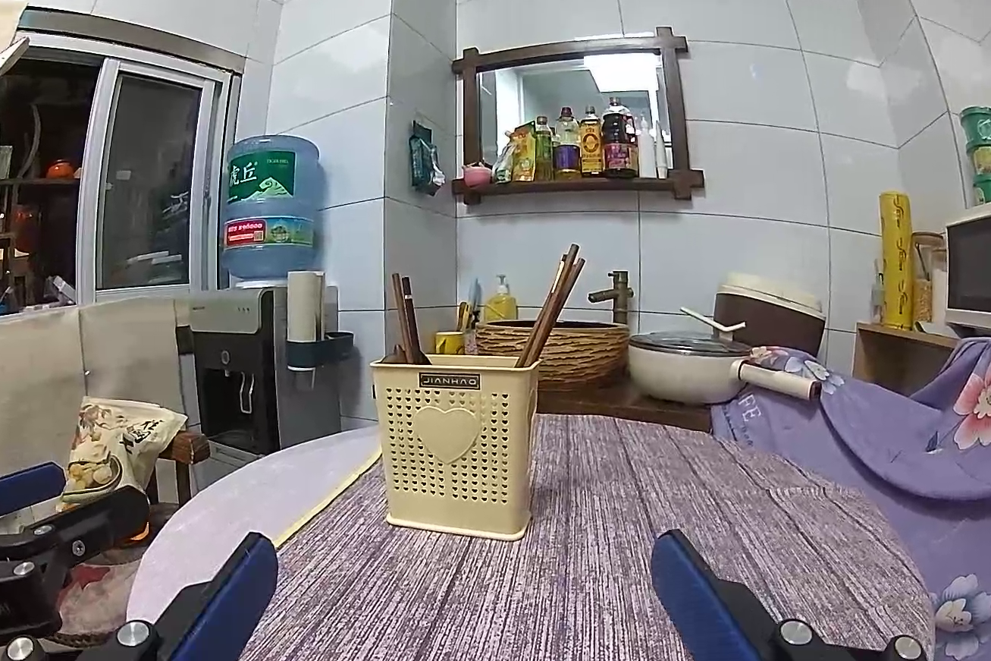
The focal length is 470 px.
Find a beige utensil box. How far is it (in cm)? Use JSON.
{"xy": [456, 420], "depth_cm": 39.3}
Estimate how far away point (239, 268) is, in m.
1.091
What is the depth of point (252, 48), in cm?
112.8
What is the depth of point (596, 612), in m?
0.292
